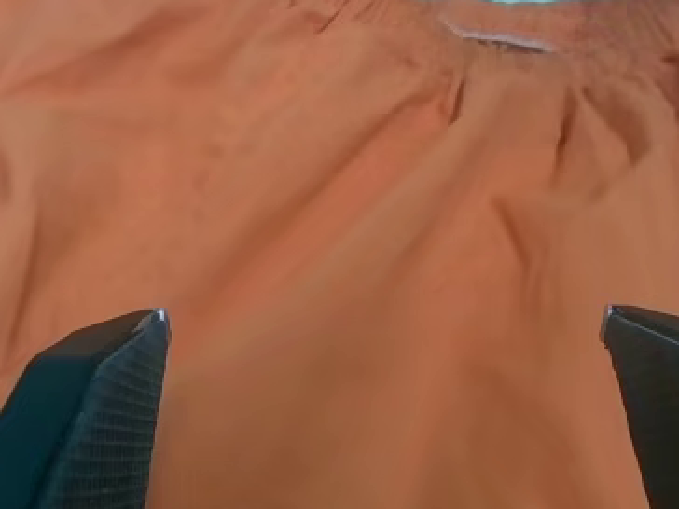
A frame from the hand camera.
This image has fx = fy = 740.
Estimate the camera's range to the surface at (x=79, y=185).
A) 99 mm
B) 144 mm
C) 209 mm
C
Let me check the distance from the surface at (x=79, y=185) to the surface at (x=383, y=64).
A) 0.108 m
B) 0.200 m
A
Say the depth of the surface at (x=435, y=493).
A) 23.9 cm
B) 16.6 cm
B
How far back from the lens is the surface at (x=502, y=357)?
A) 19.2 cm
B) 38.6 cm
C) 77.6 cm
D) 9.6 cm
A
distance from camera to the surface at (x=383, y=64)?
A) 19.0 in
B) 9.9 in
B
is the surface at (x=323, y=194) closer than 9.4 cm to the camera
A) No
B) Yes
A
